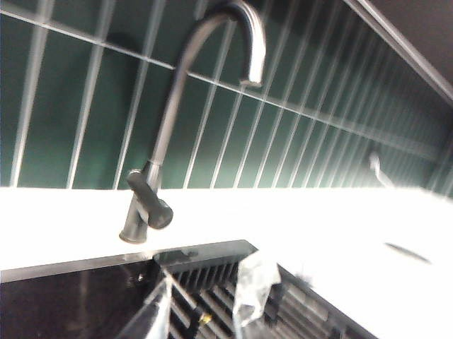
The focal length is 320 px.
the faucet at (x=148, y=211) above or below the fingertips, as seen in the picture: above
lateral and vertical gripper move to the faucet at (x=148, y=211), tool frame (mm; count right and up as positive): -115, -198
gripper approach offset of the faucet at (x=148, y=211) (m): 0.31
